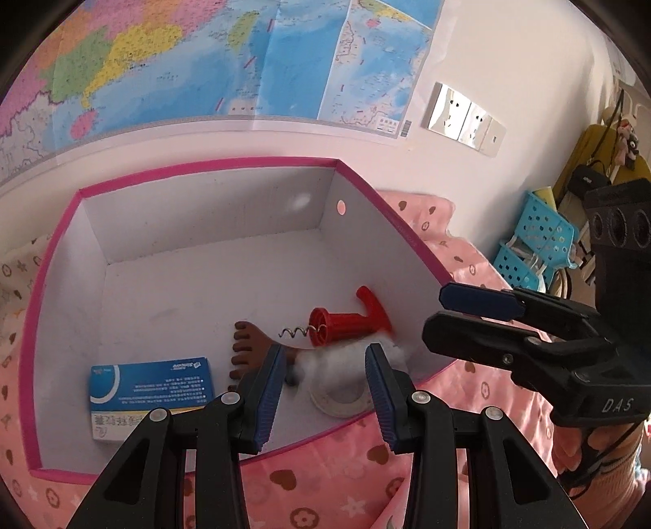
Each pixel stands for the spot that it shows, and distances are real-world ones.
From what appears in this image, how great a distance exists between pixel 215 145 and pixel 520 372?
0.313 m

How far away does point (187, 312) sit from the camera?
0.211 meters

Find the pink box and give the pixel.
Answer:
[61, 244]

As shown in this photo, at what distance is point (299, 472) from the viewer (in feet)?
0.492

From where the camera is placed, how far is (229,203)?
247 millimetres

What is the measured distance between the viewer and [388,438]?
0.234ft

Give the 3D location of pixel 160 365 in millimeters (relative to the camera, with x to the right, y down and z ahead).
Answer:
(-123, 58, 149)

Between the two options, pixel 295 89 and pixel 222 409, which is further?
pixel 295 89

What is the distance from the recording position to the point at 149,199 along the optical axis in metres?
0.193

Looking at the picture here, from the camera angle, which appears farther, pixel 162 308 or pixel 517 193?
pixel 517 193

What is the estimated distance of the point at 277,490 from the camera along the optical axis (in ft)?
0.448

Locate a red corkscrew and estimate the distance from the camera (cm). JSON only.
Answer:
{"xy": [346, 322], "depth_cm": 21.9}

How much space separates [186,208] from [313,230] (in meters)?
0.168

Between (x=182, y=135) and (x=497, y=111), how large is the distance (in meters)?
0.540

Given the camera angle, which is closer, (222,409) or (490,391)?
(222,409)

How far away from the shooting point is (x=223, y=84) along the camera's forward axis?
175 mm

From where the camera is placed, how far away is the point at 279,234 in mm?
313

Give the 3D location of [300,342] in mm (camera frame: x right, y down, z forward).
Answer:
(-23, 51, 223)

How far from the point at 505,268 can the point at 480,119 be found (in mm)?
587
